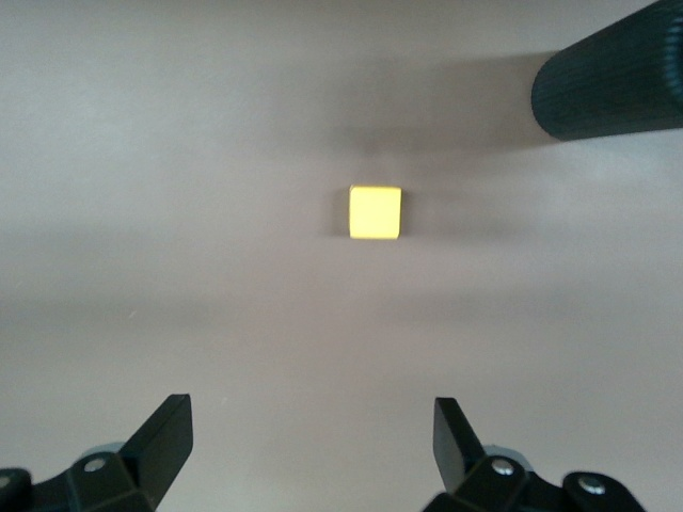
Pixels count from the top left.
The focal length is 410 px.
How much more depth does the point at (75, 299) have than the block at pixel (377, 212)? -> About 0.067 meters
